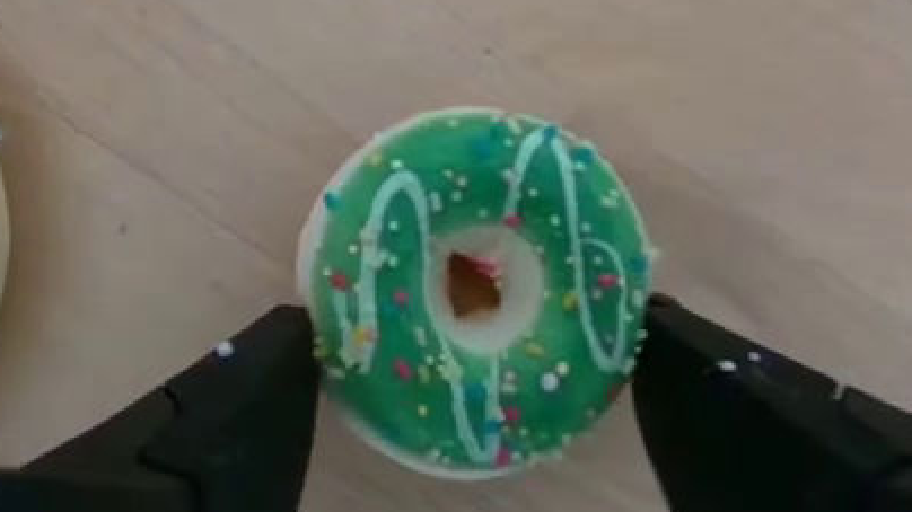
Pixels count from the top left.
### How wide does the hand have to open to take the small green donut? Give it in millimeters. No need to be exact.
44 millimetres

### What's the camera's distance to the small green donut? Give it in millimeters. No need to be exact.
92 millimetres

